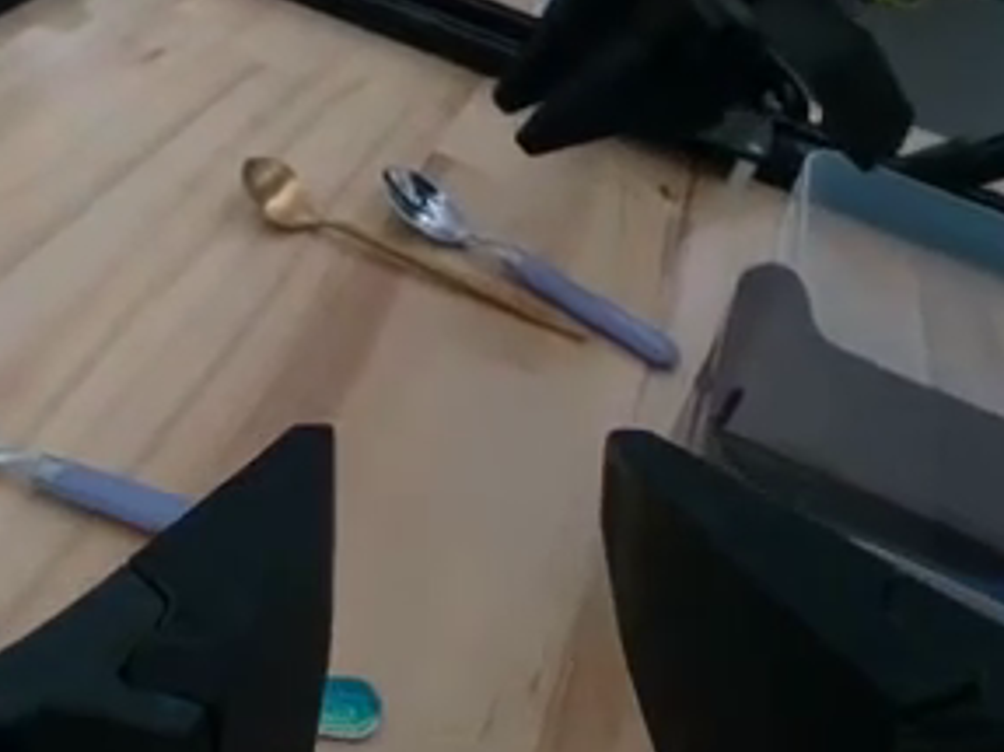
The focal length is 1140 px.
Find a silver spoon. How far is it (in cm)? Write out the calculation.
Pixel: (425, 208)
Edge pixels: (381, 177), (667, 366)
Size in pixels = √((667 − 381)² + (366 − 177)²) = 343 px
Real size ≈ 16.7 cm
Depth = focal length × real size ÷ size in pixels = 1140 × 16.7 ÷ 343 = 55.5 cm
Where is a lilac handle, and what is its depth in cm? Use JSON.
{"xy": [540, 278], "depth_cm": 54.3}
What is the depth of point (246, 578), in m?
0.07
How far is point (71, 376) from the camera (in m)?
0.42
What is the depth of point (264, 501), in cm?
8.6
